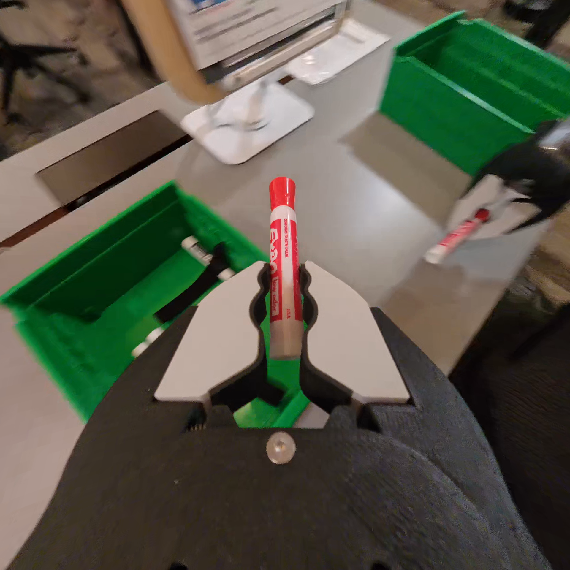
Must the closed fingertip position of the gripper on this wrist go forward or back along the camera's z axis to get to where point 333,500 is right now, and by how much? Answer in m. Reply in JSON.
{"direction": "back", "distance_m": 0.102}

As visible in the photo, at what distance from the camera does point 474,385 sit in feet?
1.121

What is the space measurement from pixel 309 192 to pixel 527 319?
0.427m

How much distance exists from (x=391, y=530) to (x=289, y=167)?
48.0cm

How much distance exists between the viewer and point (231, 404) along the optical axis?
0.070 m

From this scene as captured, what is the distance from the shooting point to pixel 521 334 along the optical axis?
36.8 centimetres

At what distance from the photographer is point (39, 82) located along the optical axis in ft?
4.997

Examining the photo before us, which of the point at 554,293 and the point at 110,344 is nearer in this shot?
the point at 110,344

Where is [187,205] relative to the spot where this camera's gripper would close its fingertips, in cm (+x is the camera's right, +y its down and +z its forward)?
(-12.3, -9.3, 16.1)

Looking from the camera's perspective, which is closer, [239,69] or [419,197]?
[239,69]

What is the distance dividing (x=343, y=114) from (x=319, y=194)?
0.723 feet

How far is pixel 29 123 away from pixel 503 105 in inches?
87.09

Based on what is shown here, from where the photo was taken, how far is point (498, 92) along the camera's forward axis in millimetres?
490

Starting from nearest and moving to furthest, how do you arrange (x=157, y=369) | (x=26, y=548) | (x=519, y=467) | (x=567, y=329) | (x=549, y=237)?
(x=26, y=548)
(x=157, y=369)
(x=519, y=467)
(x=567, y=329)
(x=549, y=237)

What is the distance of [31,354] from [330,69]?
767 mm

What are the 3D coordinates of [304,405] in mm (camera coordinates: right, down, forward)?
(20, 129, 256)

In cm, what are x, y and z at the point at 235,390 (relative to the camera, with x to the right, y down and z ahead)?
(-1.4, 3.0, 6.8)

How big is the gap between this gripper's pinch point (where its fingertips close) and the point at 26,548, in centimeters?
12.4

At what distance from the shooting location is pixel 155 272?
1.159 feet

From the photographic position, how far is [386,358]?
7.5 cm

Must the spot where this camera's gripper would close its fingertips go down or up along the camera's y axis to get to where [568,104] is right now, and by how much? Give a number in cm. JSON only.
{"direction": "up", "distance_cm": 31.8}

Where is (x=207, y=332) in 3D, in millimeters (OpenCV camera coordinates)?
(-27, 17, 83)

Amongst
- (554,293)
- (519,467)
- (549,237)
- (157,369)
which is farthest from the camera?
(549,237)

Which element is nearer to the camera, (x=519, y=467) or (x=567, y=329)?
(x=519, y=467)

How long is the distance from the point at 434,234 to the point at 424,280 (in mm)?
92

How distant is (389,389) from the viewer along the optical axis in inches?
2.59

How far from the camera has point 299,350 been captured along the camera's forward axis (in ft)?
0.384
